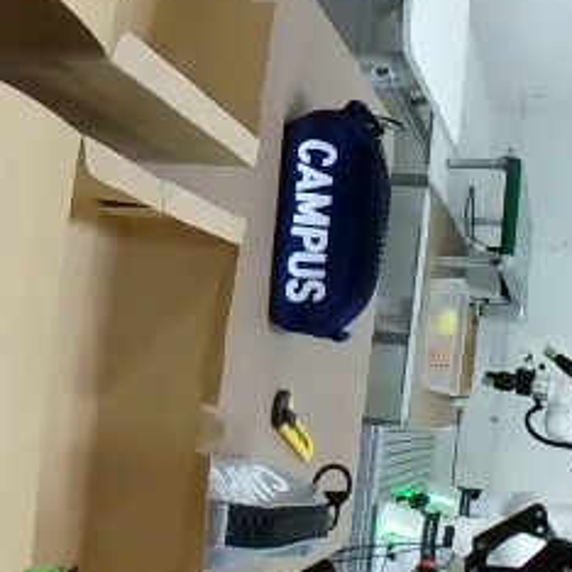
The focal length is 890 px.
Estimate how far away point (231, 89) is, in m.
0.518
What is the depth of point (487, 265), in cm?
228.2
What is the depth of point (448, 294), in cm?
220.9
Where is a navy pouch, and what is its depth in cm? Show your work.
Location: (333, 194)
Edge pixels: (321, 337), (342, 108)
Apparent size = √((342 − 321)² + (337 − 108)²) = 230 px
Real size ≈ 21.5 cm
Depth = focal length × real size ÷ apparent size = 890 × 21.5 ÷ 230 = 83.2 cm
